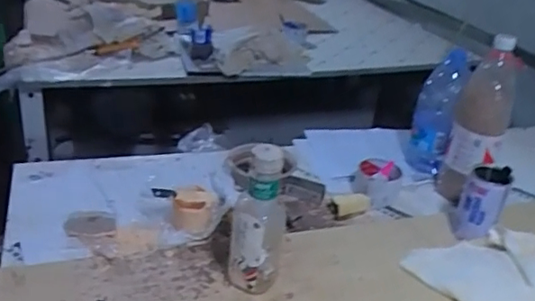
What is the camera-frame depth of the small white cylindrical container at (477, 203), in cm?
86.9
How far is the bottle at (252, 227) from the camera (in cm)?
71.0
